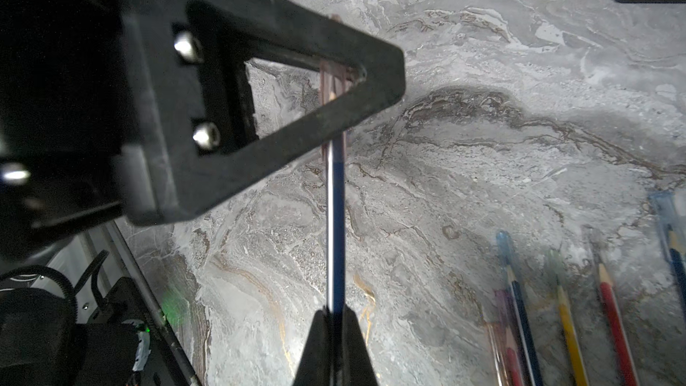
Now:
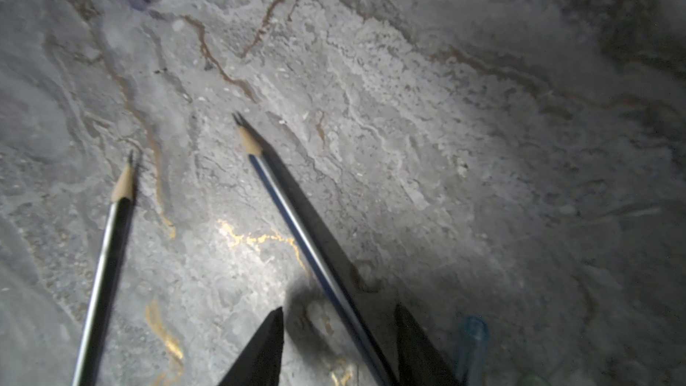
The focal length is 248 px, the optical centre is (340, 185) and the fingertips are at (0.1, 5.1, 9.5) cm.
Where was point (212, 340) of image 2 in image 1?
[386, 282]
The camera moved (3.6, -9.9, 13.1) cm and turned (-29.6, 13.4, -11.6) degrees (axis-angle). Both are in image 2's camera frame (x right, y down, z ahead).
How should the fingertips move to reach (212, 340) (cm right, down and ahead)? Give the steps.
Same point in image 1: (386, 282)
Lens distortion: small
With the camera's turn undone = (386, 282) rotated by (29.6, -13.4, 11.6) degrees = (319, 150)
Shift in y = 150 − 340 = -190 px
Pixels from centre = 150 − 185 = -35 px
Depth = (focal length × move down − pixels from centre × move ahead) / shift = (248 × (-9.9) − (-35) × 13.1) / (-190) = (-2455.2 − (-458.5)) / (-190) = -1996.7 / (-190) = 10.5 cm
Right of the camera ≈ -5.5 cm
Down from the camera ≈ 6.1 cm
Offset = (right, down, depth) − fingertips = (-5.5, 6.1, 10.5) − (0.1, 5.1, 9.5) = (-5.6, 1.0, 1.0) cm
Would closing now pinch that exact spot? no
